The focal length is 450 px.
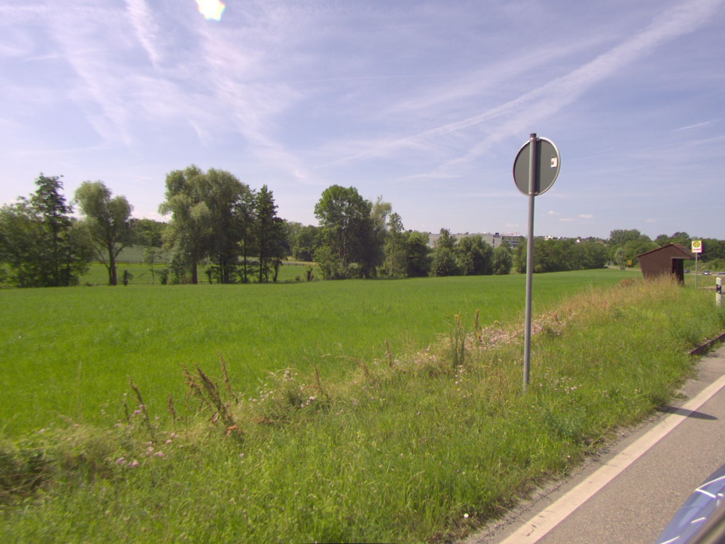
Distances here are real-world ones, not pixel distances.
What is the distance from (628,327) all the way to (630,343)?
1829 mm

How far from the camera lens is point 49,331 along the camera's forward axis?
521 inches

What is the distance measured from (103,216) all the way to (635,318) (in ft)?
237

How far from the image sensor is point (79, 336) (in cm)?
1260

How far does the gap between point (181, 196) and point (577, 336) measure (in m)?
71.3

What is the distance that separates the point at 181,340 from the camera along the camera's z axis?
36.7 feet

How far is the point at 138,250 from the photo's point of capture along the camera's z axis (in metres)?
64.1

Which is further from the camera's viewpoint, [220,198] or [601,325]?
[220,198]

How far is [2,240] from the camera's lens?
5639 cm

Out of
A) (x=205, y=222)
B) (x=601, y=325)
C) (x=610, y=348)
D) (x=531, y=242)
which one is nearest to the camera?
(x=531, y=242)

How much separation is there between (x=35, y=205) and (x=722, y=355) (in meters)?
73.6

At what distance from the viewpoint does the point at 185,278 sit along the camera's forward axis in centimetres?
7590

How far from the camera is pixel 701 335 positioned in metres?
8.17

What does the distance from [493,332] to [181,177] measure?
2898 inches

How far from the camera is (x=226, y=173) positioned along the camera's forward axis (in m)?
73.0

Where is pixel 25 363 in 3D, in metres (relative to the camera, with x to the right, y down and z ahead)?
(-6.71, 1.75, 8.75)

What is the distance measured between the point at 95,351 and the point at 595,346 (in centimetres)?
982

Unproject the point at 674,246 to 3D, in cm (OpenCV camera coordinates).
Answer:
(2074, -166, 3065)

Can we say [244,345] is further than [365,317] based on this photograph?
No

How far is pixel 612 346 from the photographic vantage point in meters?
7.26

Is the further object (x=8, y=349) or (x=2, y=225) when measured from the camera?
(x=2, y=225)

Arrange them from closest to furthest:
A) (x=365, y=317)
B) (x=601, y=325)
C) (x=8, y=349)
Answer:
(x=601, y=325) → (x=8, y=349) → (x=365, y=317)

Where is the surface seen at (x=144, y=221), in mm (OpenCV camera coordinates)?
(-35162, -7802, 71369)
